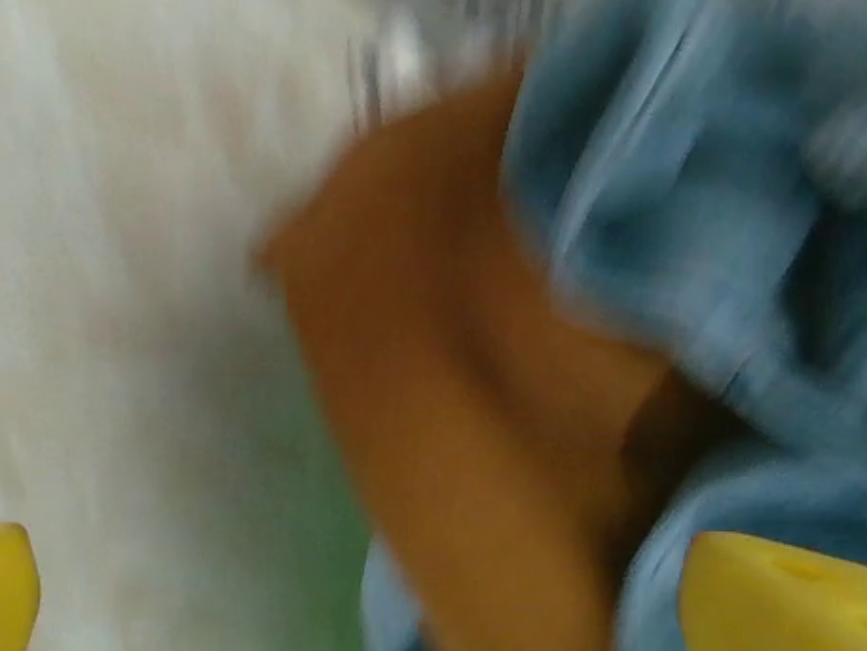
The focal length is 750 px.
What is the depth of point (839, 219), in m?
0.178
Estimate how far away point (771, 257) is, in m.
0.175
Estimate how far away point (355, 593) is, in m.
0.321
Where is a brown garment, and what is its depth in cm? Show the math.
Position in the image: (518, 443)
Endpoints: (363, 498), (654, 353)
Size in pixels = sqrt((654 - 363)^2 + (498 - 353)^2) = 325 px
True size: about 8.4 cm
Depth = focal length * true size / size in pixels = 750 * 8.4 / 325 = 19.4 cm
